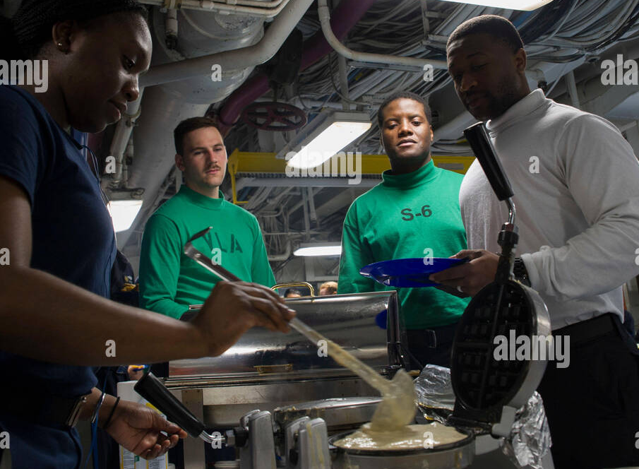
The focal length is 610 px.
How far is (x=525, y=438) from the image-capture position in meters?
1.05

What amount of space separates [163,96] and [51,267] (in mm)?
3658

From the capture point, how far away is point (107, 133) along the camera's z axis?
5386 mm

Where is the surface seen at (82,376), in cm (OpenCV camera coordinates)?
(-40, 24, 104)

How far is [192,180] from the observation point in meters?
2.83

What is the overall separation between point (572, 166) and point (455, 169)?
544cm

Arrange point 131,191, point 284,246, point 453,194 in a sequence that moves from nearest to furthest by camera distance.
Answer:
point 453,194, point 131,191, point 284,246

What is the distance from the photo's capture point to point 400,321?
71.4 inches

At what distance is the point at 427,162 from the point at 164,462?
156 centimetres

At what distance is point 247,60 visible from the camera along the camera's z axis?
3.45m

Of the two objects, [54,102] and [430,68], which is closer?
[54,102]

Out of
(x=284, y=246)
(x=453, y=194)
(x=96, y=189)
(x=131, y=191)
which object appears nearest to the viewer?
(x=96, y=189)

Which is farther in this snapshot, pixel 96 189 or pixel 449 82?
pixel 449 82

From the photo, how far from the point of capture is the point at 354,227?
260cm

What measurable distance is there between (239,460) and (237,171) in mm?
5213

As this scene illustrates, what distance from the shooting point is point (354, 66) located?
5064 millimetres

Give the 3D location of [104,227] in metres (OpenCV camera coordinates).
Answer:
(-0.37, -0.01, 1.06)

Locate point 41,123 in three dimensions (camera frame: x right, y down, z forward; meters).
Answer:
(-0.43, -0.17, 0.95)

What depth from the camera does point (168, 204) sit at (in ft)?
9.08

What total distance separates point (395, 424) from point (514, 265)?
1.43 ft

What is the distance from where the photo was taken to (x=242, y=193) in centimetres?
884

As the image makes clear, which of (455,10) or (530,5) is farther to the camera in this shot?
(455,10)

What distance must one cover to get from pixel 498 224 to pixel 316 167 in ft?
16.0
